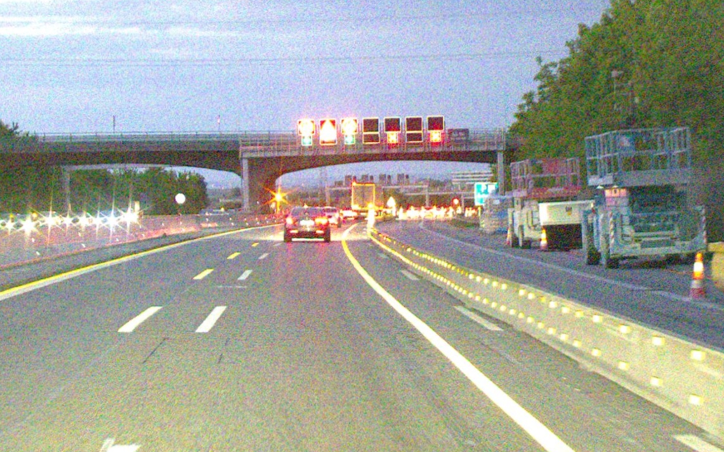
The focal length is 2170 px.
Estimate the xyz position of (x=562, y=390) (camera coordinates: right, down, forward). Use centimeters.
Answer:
(161, 131, 1747)

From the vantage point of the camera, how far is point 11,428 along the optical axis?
14.2 meters

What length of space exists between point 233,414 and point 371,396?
5.95ft

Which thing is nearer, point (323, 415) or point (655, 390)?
point (323, 415)

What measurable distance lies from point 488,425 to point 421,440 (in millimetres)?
1058

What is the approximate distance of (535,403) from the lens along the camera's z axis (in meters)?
16.3

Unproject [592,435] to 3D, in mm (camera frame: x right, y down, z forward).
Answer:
(1490, 1348, 14147)

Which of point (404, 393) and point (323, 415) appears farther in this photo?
point (404, 393)

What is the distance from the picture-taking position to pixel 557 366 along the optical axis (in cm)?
1970

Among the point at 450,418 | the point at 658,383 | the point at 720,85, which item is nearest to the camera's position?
the point at 450,418

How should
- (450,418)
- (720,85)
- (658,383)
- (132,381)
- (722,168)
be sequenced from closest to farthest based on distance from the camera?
(450,418) < (658,383) < (132,381) < (722,168) < (720,85)

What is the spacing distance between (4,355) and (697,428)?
8.44 m

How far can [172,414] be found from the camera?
50.2 feet

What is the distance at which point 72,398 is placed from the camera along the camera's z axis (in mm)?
16494

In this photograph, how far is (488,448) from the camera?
1333 centimetres

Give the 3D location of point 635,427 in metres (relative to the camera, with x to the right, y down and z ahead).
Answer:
(1.83, 1.34, 14.62)

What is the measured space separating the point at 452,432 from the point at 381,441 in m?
0.78

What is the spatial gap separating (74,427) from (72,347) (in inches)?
303

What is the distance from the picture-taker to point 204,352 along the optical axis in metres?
21.2

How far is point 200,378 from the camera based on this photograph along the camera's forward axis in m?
18.5

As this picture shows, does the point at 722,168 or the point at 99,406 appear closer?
the point at 99,406

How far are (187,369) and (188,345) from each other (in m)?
2.91

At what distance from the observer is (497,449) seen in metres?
13.4
